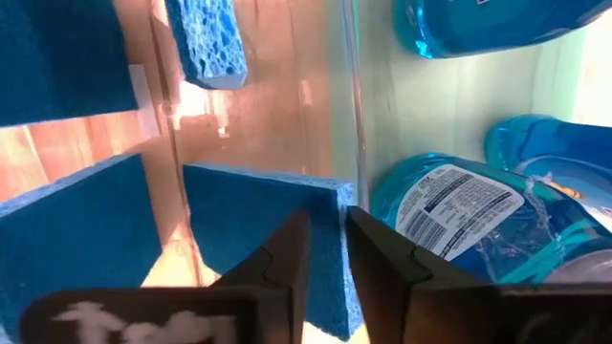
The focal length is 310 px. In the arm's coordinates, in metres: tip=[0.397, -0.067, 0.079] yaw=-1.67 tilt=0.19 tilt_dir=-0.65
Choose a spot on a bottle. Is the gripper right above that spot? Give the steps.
Bottle: at (459, 229)
Going straight down, the gripper lands at: (334, 222)
Error right in the picture ≈ 0.056 m
Error up in the picture ≈ -0.010 m
Picture right, in the arm's axes = (cos(yaw), sin(yaw)) = (cos(-1.67), sin(-1.67)) = (-0.099, -0.995)
Picture up, in the arm's axes = (-sin(yaw), cos(yaw)) = (0.995, -0.099)
Move = error right × picture right + error up × picture up = 0.056 × (-0.099, -0.995) + (-0.010) × (0.995, -0.099) = (-0.015, -0.055) m
Target = tip + move = (0.397, -0.067) + (-0.015, -0.055) = (0.382, -0.122) m
Distance to move = √((-0.015)² + (-0.055)²) = 0.057 m
Lined up (within 0.02 m)? 0.057 ≥ 0.02, so no
